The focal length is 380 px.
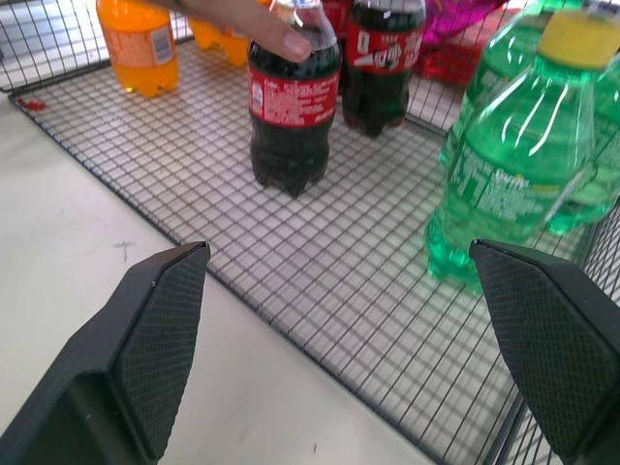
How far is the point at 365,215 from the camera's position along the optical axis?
1.008ft

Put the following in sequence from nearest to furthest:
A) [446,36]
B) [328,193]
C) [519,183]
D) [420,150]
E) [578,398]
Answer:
[578,398] < [519,183] < [328,193] < [420,150] < [446,36]

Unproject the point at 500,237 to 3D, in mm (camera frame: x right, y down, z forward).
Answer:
(113, 3, 221)

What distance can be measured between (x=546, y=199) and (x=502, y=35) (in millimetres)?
147

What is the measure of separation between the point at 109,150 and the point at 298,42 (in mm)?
214

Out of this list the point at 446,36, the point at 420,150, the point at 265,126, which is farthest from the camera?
the point at 446,36

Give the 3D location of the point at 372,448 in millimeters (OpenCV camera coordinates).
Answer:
(35, 111, 195)

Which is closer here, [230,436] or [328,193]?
[230,436]

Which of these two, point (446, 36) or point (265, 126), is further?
point (446, 36)

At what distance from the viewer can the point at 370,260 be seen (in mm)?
277

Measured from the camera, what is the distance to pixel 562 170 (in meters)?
0.184

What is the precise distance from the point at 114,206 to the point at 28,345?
0.114 m

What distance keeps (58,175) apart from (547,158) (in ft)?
1.119

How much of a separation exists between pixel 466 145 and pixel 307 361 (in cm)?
14.8

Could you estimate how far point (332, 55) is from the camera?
0.249 m

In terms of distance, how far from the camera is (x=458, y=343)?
0.238 metres

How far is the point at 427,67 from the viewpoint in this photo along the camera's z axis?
0.464m

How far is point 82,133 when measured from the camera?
1.144 feet

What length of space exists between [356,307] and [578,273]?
182 millimetres

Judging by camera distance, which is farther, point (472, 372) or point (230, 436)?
point (472, 372)

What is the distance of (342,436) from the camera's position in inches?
7.78

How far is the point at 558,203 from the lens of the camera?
202 millimetres

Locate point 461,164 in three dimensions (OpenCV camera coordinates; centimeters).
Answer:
(8.4, -3.6, 20.5)
